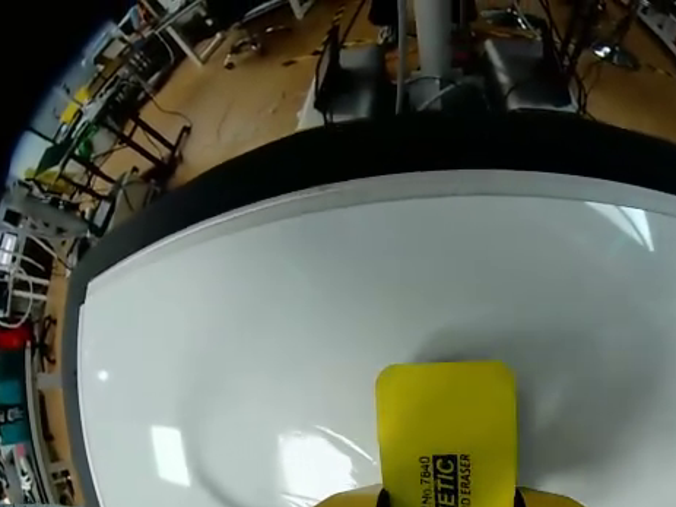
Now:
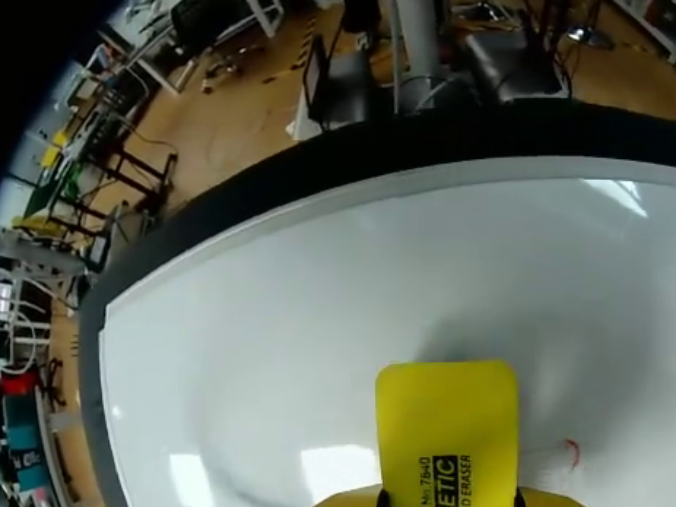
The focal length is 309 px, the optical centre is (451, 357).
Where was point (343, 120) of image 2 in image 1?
[347, 114]
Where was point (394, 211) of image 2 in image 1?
[312, 225]
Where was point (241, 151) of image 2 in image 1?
[251, 133]
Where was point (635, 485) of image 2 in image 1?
out of view
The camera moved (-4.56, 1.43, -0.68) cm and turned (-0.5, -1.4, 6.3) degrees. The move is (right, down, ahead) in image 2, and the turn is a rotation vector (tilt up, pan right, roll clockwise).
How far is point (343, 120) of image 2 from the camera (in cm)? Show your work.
In image 1: (347, 114)
Lens distortion: too large to triangulate
Depth ≈ 59.0 cm
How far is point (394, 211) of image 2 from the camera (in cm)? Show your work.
In image 1: (312, 225)
Lens distortion: too large to triangulate
Depth ≈ 14.3 cm
